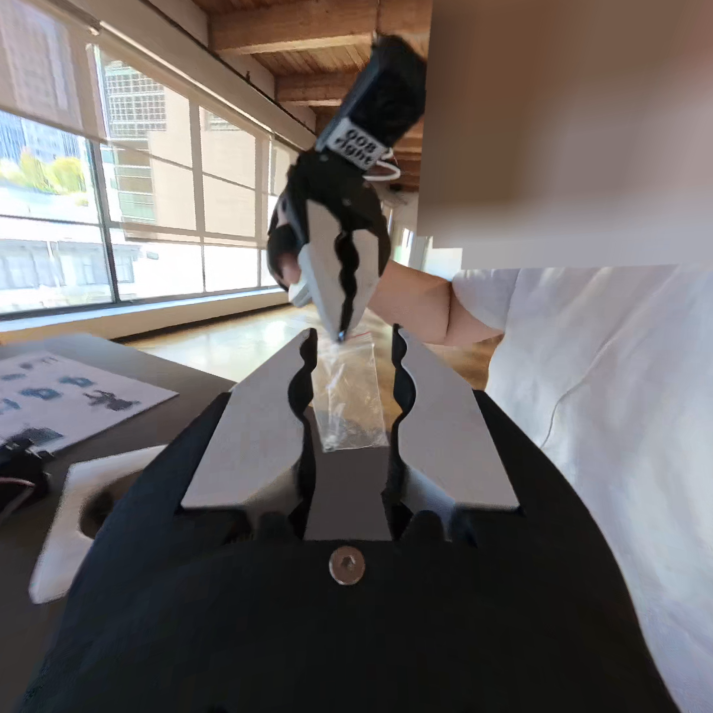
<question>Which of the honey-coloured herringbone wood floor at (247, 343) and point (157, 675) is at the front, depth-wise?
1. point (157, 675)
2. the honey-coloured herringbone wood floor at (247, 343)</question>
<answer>1.</answer>
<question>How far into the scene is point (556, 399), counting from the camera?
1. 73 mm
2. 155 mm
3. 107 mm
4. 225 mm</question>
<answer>4.</answer>
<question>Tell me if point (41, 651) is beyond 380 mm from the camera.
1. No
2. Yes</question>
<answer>1.</answer>
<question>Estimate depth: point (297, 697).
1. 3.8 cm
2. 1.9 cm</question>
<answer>1.</answer>
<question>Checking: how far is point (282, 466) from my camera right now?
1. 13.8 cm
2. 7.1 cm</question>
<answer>2.</answer>
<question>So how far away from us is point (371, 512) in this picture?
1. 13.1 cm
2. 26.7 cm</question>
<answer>2.</answer>
